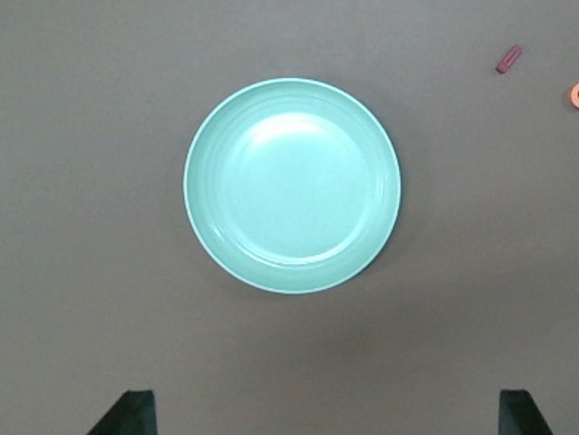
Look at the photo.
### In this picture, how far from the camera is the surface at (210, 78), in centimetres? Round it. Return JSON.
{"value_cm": 55}

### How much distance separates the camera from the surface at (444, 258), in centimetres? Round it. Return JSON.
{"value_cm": 55}

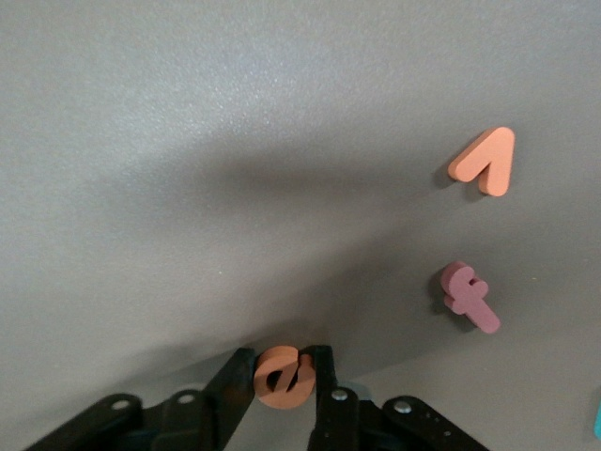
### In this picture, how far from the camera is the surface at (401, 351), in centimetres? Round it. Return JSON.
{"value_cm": 16}

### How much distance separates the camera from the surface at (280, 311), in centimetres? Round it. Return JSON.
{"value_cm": 15}

